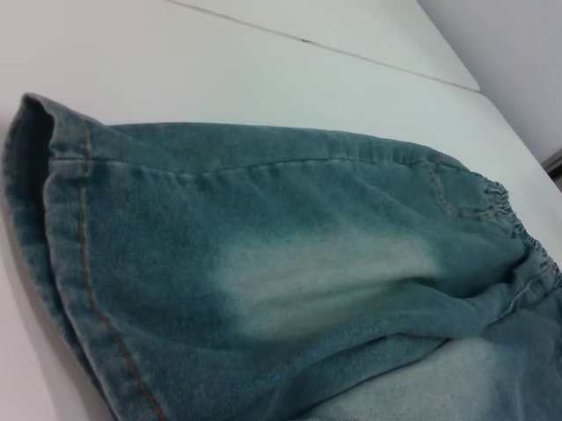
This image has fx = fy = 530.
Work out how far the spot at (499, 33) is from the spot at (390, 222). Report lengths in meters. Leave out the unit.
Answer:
0.66
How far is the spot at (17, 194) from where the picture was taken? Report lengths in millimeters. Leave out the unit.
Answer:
240
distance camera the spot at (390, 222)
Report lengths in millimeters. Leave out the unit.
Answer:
398
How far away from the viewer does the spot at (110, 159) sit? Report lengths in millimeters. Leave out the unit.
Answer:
266
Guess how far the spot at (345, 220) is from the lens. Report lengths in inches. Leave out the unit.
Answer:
15
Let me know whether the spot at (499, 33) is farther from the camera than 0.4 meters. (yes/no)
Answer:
Yes.
